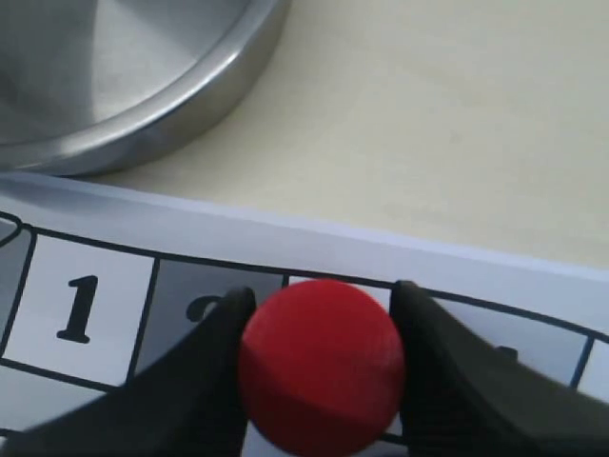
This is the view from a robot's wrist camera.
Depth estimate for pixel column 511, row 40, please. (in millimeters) 170
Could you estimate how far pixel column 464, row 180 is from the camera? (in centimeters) 15.8
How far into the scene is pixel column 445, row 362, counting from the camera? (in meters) 0.078
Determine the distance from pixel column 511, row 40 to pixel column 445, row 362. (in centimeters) 13.6
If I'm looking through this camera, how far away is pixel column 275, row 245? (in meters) 0.158
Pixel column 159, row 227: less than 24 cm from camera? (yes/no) yes
